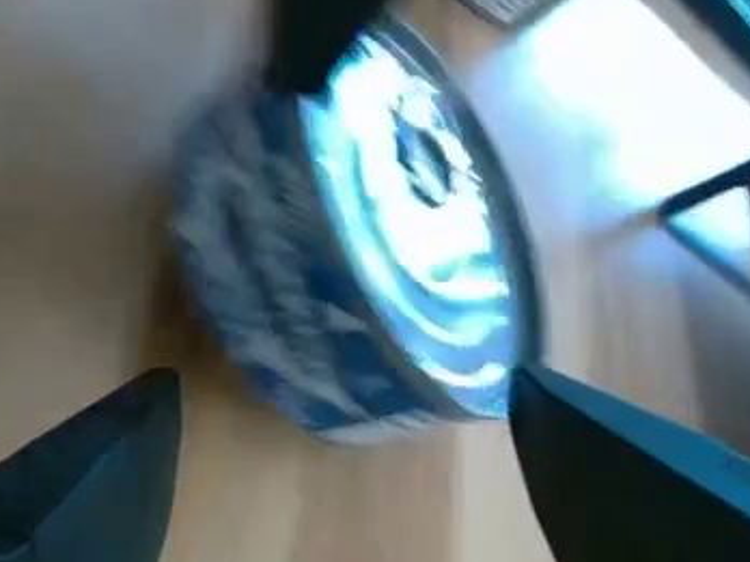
How far is it, along the gripper's heading, from the fingertips to the blue-labelled tin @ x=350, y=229? Measure in m. Answer in a sentence.
The along-axis distance from the fingertips to the blue-labelled tin works out to 0.009 metres.
Does pointing the jaws straight at the blue-labelled tin require an upward or a downward shift in the gripper camera image? Answer in a sentence.
In my own camera frame, to point at the blue-labelled tin I have to go up.
How much do the fingers need to go left or right to get in line with the blue-labelled tin? Measure in m. Answer in a sentence.
Compared with the fingertips, the blue-labelled tin sits off to the side by 0.001 metres left.
